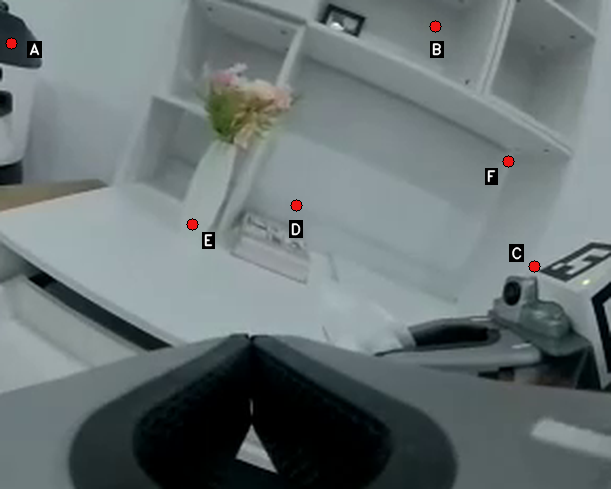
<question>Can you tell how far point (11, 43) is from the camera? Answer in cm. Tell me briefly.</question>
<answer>Depth: 48.7 centimetres.</answer>
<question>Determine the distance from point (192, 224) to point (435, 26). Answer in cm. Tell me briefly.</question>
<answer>88.6 centimetres</answer>
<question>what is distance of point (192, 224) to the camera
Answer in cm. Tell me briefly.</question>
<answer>Roughly 62.6 centimetres.</answer>
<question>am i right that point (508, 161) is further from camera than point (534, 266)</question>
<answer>Yes.</answer>
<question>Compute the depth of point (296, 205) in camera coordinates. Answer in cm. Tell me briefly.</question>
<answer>Roughly 94.8 centimetres.</answer>
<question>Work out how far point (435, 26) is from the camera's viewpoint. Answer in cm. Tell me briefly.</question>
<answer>79.4 centimetres, roughly.</answer>
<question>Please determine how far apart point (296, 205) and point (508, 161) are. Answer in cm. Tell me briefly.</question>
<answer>Just about 68.0 centimetres.</answer>
